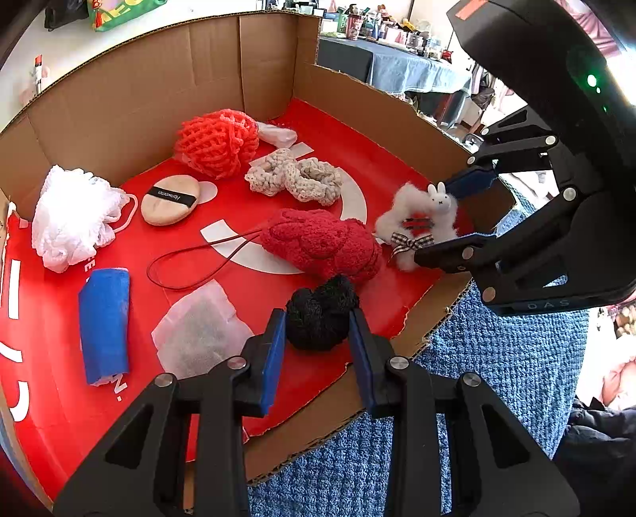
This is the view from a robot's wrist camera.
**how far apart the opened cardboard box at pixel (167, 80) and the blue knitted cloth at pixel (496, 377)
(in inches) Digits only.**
14.3

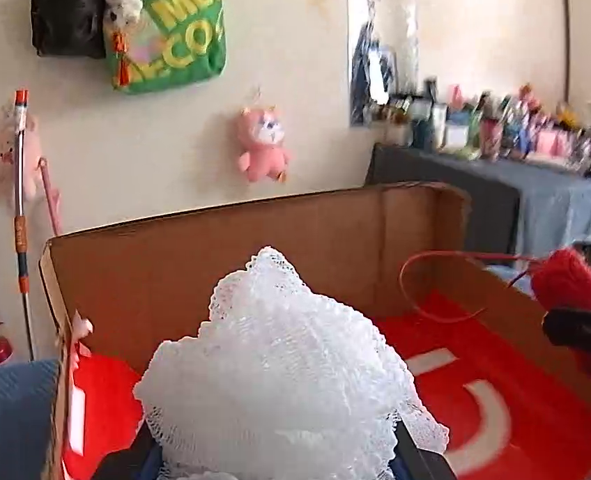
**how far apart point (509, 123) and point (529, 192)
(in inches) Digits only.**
27.6

